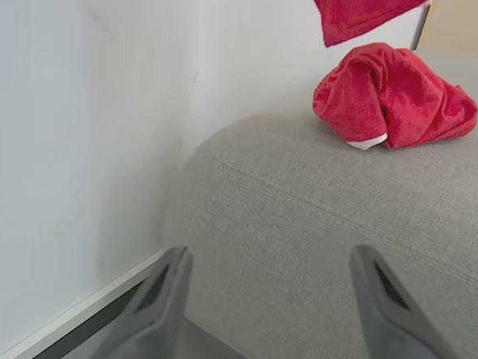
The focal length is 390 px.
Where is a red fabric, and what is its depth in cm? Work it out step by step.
Location: (384, 95)
Opposite edges: (372, 138), (425, 65)
Size in the image = sqrt((425 - 372)^2 + (138 - 65)^2) = 90 px
Real size: about 9.7 cm
Depth = focal length * real size / size in the image = 390 * 9.7 / 90 = 42.0 cm
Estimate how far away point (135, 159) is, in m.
0.54
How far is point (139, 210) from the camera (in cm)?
59.9
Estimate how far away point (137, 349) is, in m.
0.07
